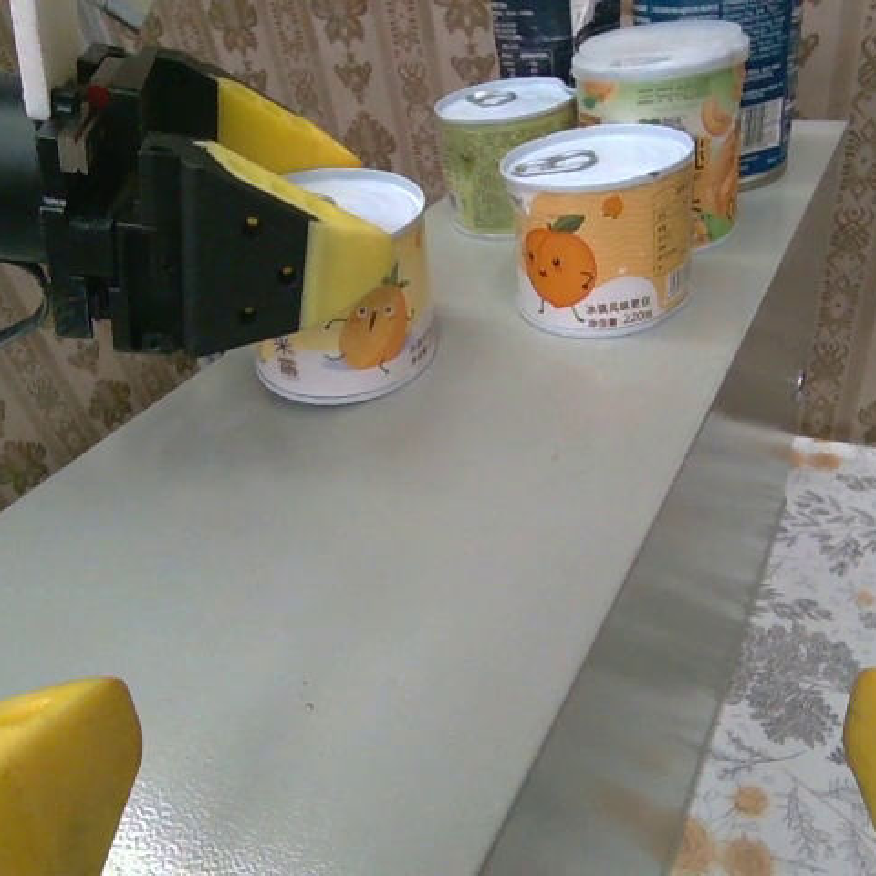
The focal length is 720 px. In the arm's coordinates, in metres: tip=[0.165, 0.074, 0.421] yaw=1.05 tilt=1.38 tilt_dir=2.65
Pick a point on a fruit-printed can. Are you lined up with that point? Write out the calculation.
Fruit-printed can: at (601, 196)
Going straight down, the gripper lands: below the image
Error right in the image ≈ 0.043 m
Error up in the image ≈ 0.198 m
Image right, in the arm's axes = (cos(yaw), sin(yaw)) = (cos(1.05), sin(1.05)) = (0.498, 0.867)
Image up, in the arm's axes = (-sin(yaw), cos(yaw)) = (-0.867, 0.498)
Move = error right · image right + error up · image up = 0.043 · (0.498, 0.867) + 0.198 · (-0.867, 0.498) = (-0.150, 0.136) m
Goal = tip + move = (0.165, 0.074) + (-0.150, 0.136) = (0.015, 0.210) m
Length of the move = √((-0.150)² + 0.136²) = 0.202 m
Lined up (within 0.02 m)? 0.202 ≥ 0.02, so no
